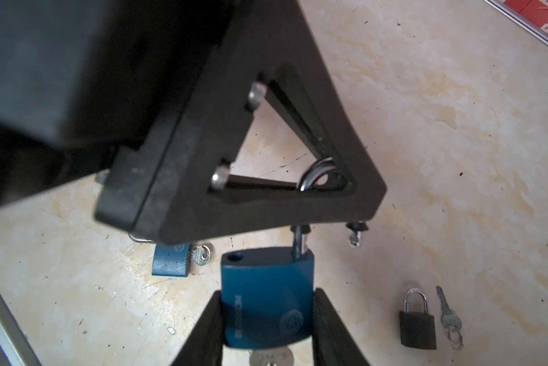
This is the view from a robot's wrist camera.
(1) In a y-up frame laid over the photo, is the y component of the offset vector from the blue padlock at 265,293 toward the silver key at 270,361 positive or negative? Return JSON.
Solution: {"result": "negative"}
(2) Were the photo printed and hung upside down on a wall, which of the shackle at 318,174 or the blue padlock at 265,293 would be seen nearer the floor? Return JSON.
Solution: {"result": "the shackle"}
